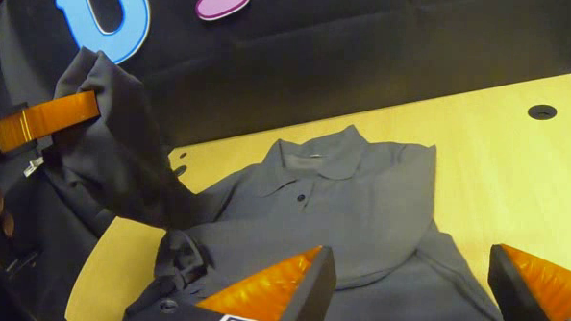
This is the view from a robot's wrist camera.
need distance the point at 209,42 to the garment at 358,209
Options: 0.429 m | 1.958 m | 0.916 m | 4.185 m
0.429 m
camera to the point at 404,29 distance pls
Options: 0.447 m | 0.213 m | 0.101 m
0.447 m
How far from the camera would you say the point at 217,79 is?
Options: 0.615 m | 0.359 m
0.615 m
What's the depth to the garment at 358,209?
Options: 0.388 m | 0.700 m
0.388 m
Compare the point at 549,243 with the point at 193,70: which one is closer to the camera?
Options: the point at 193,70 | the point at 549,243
the point at 549,243
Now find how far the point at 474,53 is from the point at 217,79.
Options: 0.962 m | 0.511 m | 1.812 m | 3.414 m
0.511 m
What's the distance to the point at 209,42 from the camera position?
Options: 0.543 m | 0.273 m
0.543 m
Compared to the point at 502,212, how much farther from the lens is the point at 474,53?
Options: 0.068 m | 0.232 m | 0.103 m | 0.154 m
0.154 m
